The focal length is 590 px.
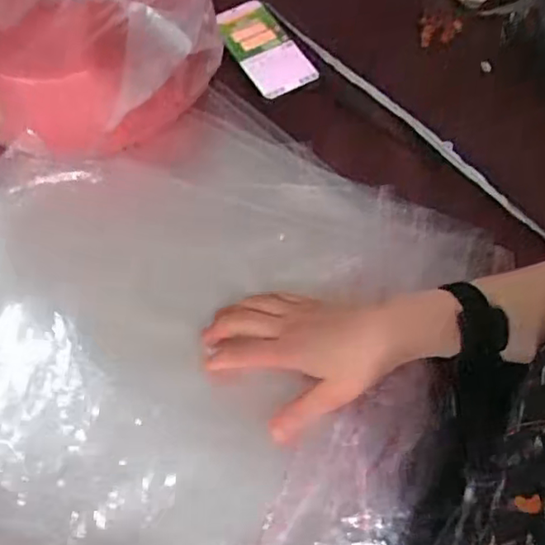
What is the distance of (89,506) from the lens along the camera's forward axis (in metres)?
0.44

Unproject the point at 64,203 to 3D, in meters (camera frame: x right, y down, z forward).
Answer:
(-0.202, -0.067, 0.572)

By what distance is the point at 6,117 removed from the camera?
0.58 meters

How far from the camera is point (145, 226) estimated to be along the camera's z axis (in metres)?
0.57

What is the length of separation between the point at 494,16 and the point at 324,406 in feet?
1.71

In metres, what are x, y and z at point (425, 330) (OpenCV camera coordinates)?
(0.118, 0.045, 0.455)

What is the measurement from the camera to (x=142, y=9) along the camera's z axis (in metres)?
0.57

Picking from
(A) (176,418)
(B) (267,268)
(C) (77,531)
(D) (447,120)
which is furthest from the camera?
(D) (447,120)

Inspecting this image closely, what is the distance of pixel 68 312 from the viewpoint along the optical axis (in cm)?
52.1

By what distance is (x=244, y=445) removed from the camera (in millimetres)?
467

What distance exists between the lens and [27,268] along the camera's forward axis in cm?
53.2

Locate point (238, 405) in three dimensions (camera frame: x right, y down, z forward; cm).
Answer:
(-2.8, 10.9, 48.6)

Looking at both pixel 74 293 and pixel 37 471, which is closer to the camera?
pixel 37 471

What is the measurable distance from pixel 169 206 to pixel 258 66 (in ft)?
0.81

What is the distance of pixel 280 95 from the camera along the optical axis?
69.0 centimetres

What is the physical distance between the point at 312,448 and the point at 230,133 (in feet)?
1.16

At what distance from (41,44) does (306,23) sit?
2.600ft

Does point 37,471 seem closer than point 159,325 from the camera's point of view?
Yes

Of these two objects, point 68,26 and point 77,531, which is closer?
point 77,531

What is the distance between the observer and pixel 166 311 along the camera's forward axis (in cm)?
53.1

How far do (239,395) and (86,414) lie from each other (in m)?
0.12

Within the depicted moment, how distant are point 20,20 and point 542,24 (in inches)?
22.15

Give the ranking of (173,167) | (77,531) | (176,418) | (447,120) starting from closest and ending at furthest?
1. (77,531)
2. (176,418)
3. (173,167)
4. (447,120)
